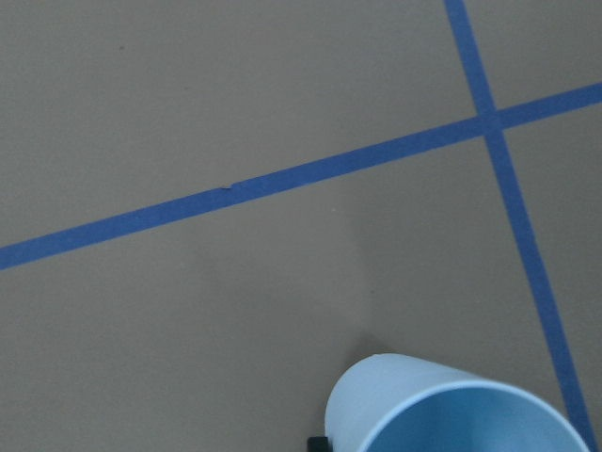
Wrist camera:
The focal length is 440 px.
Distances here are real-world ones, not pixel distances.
spatial distance the spot at [218, 18] to the spot at [80, 70]: 7.6 cm.
depth to the spot at [80, 70]: 22.5 cm.
3D distance between the spot at [579, 76] and the spot at [498, 129]: 5.9 cm.
Euclidean distance the spot at [333, 153] to the spot at [229, 92]: 6.3 cm.
the spot at [498, 129] camera depth: 24.4 cm.
depth at the spot at [579, 76]: 24.9 cm.
